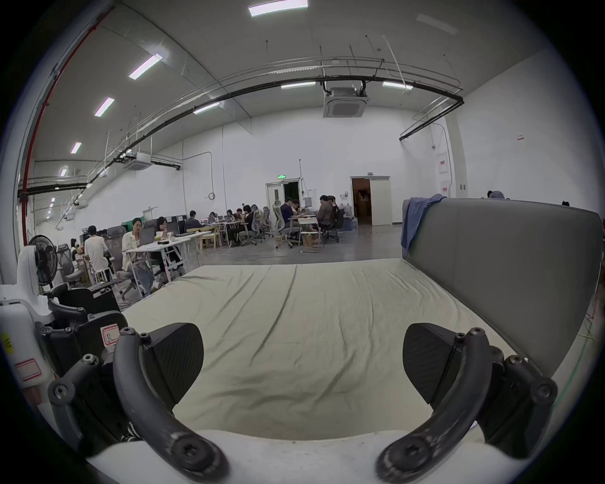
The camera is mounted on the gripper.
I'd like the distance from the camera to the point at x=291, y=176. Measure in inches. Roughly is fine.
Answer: approx. 282 in
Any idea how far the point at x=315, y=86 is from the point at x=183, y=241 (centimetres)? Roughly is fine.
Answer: approx. 654 cm
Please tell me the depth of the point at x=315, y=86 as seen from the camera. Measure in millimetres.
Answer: approx. 4801 mm
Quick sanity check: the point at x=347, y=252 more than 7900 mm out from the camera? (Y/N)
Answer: N
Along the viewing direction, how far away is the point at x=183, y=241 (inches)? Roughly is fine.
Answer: approx. 73 in
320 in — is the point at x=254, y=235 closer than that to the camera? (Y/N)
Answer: Y
